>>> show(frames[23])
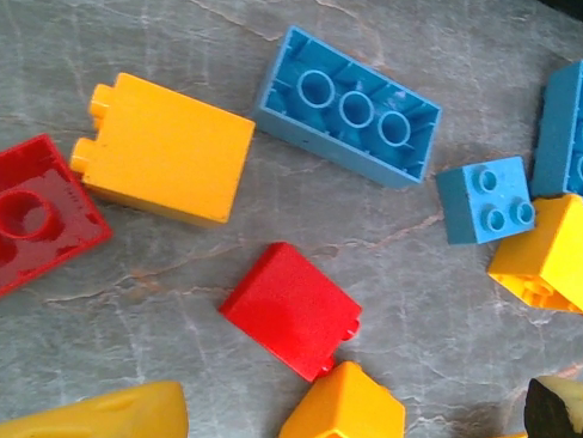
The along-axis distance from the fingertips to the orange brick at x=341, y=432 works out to 3.4 cm.
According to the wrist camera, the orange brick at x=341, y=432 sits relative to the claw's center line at 4.8 cm down.
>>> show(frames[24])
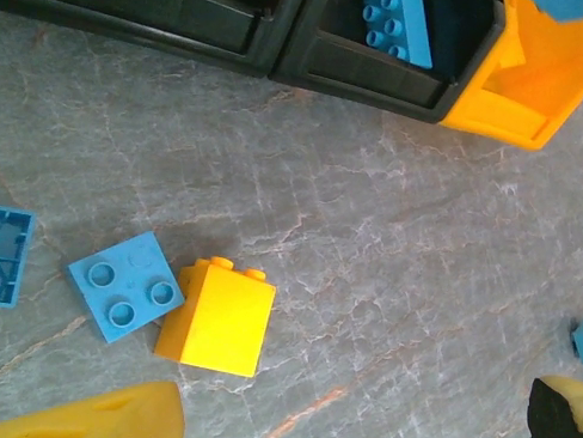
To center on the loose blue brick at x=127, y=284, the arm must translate left.
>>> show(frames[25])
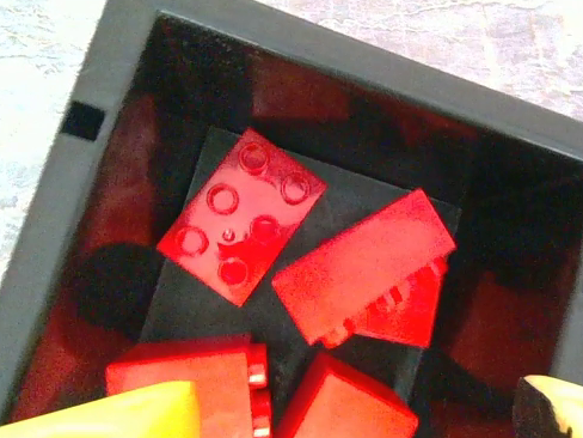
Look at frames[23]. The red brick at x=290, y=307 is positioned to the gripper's left.
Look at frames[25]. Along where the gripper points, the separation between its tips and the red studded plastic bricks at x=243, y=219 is 6.2 cm.
